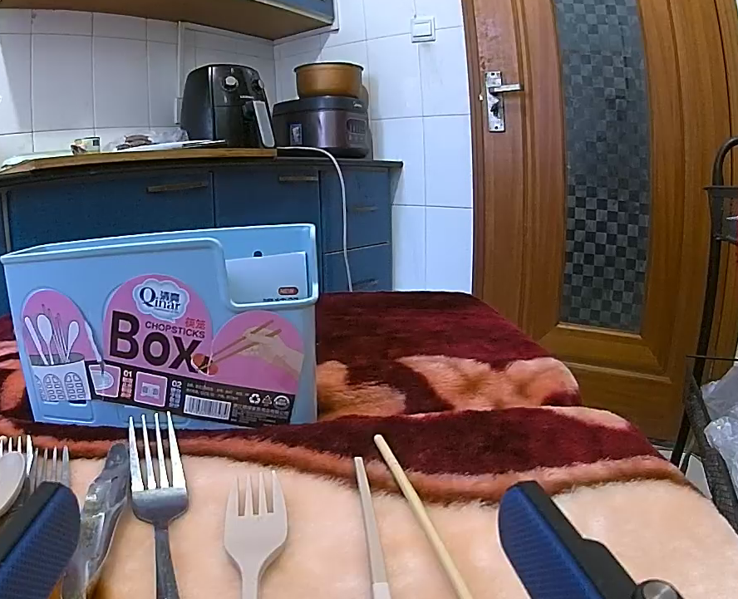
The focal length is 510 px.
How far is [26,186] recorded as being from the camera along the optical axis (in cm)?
69.8

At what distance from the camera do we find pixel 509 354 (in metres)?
0.388

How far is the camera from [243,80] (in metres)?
1.317

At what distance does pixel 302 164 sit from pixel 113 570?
123.7 centimetres

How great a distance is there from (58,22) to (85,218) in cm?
79.9

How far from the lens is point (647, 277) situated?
1.301m

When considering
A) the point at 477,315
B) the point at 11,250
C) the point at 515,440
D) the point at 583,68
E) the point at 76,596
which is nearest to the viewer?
the point at 76,596

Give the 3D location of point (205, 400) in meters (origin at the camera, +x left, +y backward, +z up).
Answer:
(0.090, -0.270, -0.056)

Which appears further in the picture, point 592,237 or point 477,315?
point 592,237

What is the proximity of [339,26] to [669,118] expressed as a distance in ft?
3.788

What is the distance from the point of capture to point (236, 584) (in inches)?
6.10

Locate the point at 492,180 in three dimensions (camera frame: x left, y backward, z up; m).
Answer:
(-0.365, -1.434, 0.346)

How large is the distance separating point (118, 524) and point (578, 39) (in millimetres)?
1529

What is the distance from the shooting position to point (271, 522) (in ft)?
0.614

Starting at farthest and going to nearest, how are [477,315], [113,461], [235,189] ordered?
[235,189], [477,315], [113,461]

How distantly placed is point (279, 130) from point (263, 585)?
1.566 meters

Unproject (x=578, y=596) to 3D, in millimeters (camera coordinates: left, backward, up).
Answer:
(-38, -72, -49)

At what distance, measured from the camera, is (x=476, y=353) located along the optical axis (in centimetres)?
39.3

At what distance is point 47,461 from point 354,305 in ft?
1.192

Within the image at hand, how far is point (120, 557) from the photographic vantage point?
161mm

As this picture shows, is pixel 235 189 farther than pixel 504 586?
Yes

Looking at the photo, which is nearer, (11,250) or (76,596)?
(76,596)

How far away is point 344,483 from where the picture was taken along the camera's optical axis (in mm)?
220
